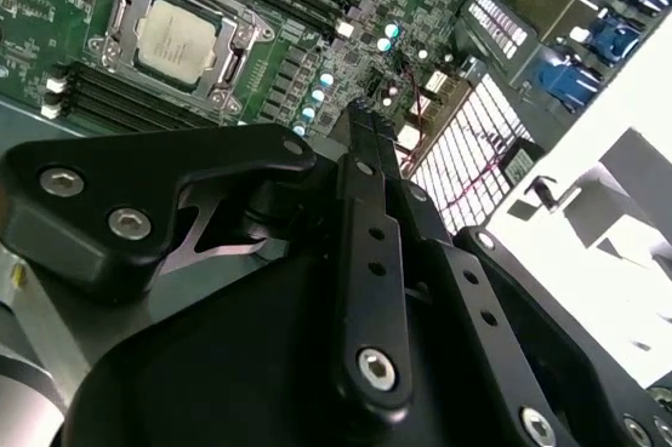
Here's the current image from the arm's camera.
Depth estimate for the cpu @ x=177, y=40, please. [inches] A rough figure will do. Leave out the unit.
11
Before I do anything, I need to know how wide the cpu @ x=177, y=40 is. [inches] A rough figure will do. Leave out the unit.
2
